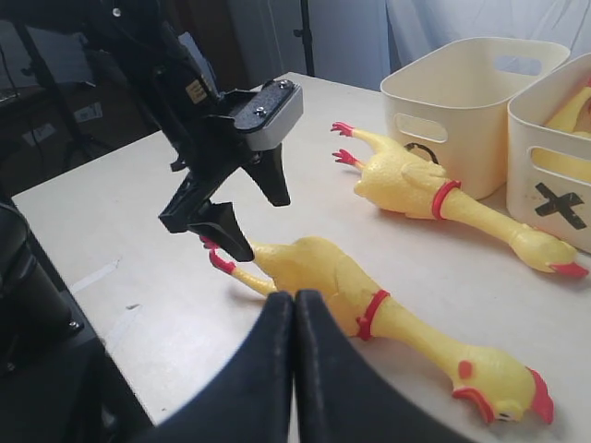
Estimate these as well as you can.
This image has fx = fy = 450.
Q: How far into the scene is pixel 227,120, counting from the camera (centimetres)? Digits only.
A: 36
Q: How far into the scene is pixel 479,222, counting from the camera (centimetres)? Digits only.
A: 53
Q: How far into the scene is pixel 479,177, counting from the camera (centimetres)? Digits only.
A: 59
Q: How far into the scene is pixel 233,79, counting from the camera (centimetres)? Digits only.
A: 212
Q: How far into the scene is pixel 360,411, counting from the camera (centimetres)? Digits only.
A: 7
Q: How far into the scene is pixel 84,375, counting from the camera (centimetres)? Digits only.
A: 49
